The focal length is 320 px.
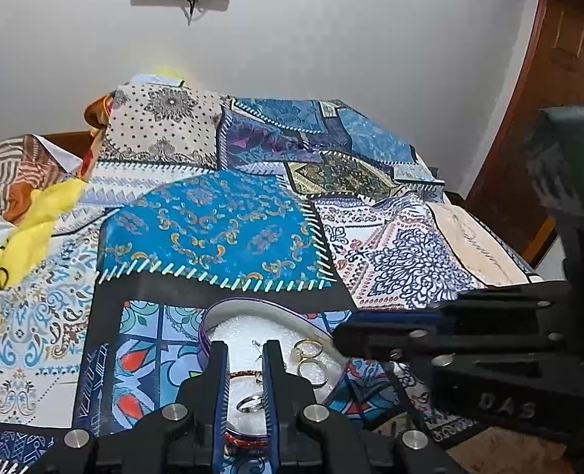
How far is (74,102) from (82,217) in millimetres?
1211

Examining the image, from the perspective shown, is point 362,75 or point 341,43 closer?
point 341,43

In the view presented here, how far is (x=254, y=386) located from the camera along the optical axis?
0.565 ft

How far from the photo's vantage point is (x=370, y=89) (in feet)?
5.101

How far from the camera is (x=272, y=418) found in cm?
7.7

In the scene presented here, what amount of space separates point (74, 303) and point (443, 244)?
37.8cm

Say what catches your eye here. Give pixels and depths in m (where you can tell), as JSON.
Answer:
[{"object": "red bangle", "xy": [245, 373]}, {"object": "heart-shaped box", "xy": [247, 302], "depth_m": 0.216}, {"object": "patchwork bedspread", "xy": [216, 227], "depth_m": 0.316}, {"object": "wooden door", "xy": [560, 91]}, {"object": "silver ring", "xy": [250, 404]}]

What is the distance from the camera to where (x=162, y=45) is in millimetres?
1131

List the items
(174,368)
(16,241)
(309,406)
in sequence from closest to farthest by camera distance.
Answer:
(309,406)
(174,368)
(16,241)

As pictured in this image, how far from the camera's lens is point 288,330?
0.215 metres

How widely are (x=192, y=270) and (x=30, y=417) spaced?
0.181 metres

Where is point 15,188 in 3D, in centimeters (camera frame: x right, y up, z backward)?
(-69.2, 14.9, -58.7)

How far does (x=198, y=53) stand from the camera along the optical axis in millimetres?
1210

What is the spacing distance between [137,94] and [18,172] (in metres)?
0.454

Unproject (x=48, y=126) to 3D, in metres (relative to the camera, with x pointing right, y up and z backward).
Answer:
(-1.118, 0.569, -1.133)

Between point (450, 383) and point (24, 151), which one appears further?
point (24, 151)

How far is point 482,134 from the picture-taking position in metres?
1.940

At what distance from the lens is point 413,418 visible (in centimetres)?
15.9
